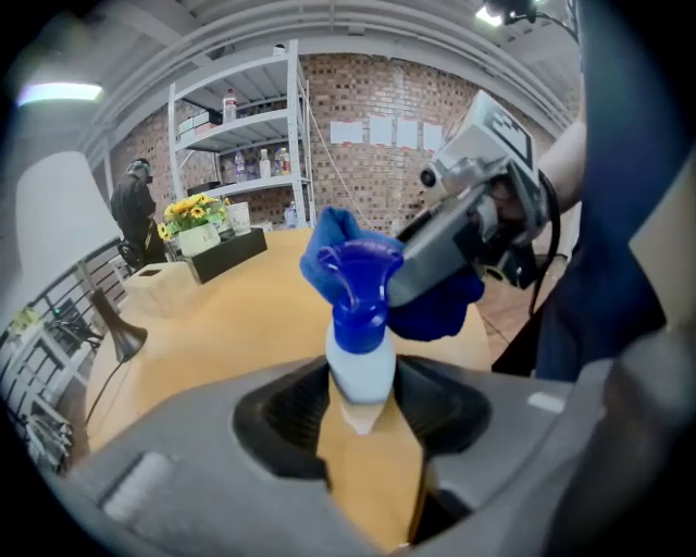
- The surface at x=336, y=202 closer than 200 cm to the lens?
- yep
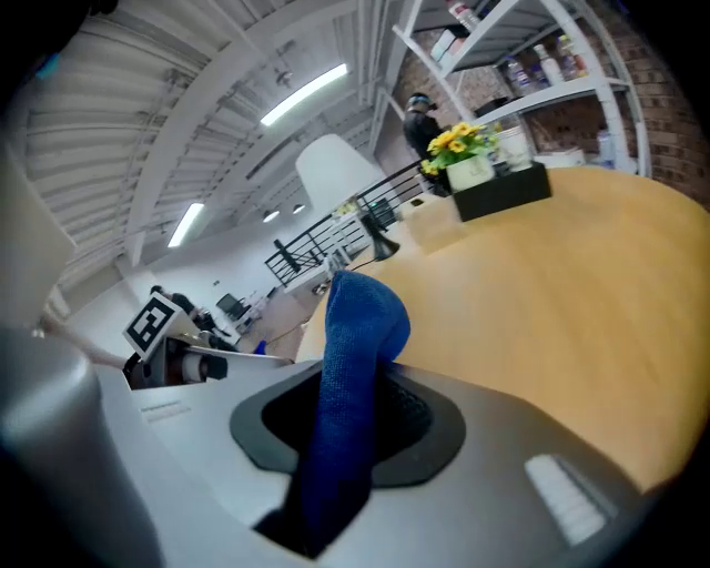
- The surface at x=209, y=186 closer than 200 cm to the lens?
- nope
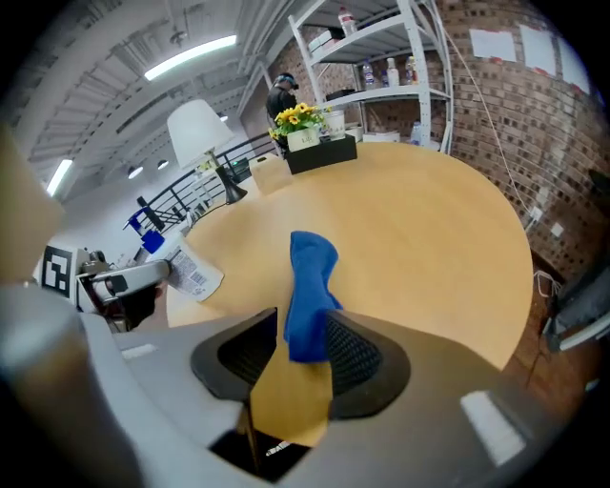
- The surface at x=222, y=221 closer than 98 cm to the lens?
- yep
